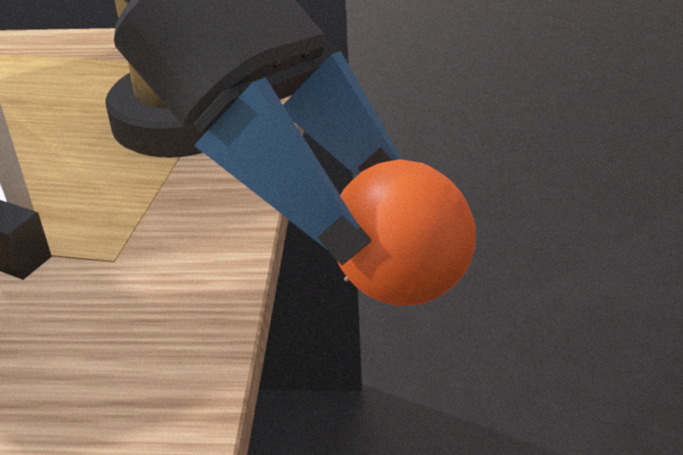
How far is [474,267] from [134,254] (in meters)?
1.470

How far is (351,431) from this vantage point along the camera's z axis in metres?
1.662

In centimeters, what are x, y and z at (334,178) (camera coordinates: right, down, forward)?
(-1.1, -8.1, 143.6)

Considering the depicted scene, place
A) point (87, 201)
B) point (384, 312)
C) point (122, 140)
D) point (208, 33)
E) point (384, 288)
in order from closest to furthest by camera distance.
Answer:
point (208, 33) < point (384, 288) < point (87, 201) < point (122, 140) < point (384, 312)

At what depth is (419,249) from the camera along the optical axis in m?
0.420

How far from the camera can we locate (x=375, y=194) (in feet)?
1.402

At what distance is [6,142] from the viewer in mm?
642

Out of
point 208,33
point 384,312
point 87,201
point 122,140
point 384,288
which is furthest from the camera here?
point 384,312

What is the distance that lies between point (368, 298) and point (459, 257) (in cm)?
153.6

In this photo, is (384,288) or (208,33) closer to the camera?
(208,33)

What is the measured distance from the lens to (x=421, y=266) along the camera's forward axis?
42.2 cm

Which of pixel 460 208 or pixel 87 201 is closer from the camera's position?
pixel 460 208

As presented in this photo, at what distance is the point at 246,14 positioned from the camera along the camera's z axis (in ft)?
1.404

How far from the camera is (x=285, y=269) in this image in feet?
5.120

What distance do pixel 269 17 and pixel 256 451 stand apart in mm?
1307

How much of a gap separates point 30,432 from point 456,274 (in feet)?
0.874

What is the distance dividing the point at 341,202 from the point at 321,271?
1.147m

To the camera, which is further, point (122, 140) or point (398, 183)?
point (122, 140)

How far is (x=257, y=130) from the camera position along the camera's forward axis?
0.412m

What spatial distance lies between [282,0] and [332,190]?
120 millimetres

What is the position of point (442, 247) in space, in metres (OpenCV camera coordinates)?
(0.049, 0.010, 0.423)

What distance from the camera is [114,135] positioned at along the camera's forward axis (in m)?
0.756

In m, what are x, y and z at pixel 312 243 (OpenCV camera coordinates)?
(-0.050, 0.028, 1.521)
